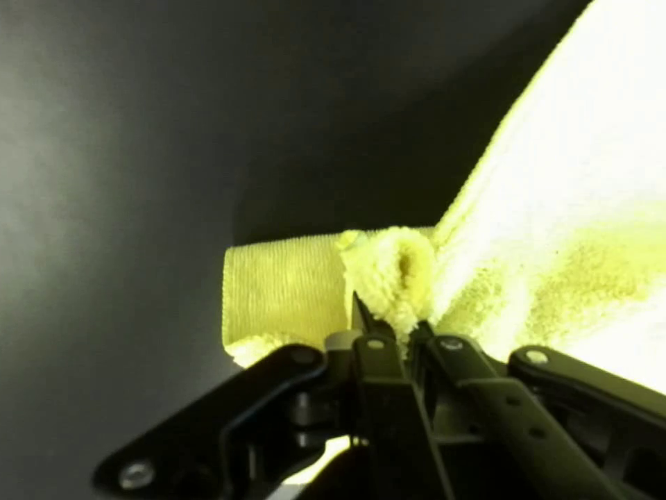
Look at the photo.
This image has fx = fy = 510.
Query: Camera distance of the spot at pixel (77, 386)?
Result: about 28.6 cm
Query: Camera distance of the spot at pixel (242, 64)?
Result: about 22.4 cm
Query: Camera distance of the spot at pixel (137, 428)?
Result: about 29.7 cm
